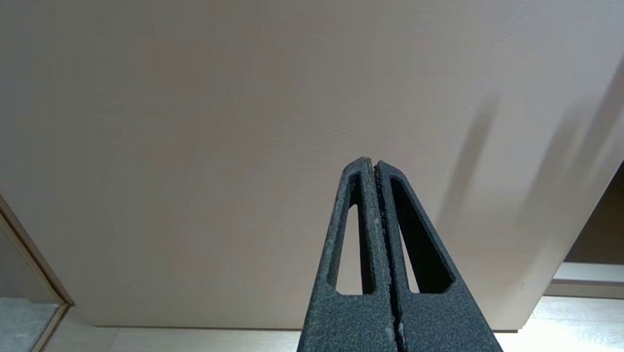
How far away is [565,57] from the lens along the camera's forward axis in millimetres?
481

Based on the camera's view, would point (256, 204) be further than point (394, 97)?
Yes

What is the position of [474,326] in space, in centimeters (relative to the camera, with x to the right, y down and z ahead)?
(3.2, 3.0, 7.8)

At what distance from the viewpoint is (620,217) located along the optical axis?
1.044 meters

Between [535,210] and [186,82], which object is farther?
[535,210]

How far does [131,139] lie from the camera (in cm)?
58.0

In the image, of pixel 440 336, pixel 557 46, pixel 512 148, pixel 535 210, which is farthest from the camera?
pixel 535 210

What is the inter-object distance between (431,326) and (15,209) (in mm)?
778

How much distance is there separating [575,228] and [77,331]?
1009 millimetres

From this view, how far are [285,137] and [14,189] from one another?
43.2cm

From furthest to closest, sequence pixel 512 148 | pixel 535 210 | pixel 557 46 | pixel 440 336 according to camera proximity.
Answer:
pixel 535 210 → pixel 512 148 → pixel 557 46 → pixel 440 336

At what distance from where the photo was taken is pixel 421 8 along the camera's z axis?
1.490ft

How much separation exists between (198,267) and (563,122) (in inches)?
25.04

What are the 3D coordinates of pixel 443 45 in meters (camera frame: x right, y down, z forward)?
(0.156, -0.155, 0.479)

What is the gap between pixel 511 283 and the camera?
76.4 cm

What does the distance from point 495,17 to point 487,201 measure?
29.0cm

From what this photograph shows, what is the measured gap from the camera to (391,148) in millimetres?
572

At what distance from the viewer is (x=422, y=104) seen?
1.733 ft

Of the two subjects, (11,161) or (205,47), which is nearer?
(205,47)

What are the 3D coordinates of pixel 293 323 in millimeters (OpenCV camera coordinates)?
(-38, 311, 853)

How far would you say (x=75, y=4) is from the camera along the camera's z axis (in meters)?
0.472

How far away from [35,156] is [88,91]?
15.4 cm

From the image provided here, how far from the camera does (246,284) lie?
0.776 meters
